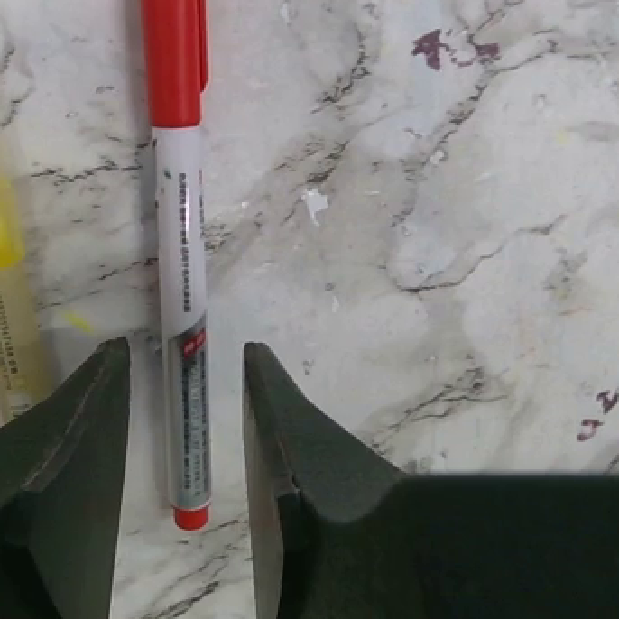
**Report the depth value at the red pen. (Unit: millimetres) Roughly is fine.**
150 millimeters

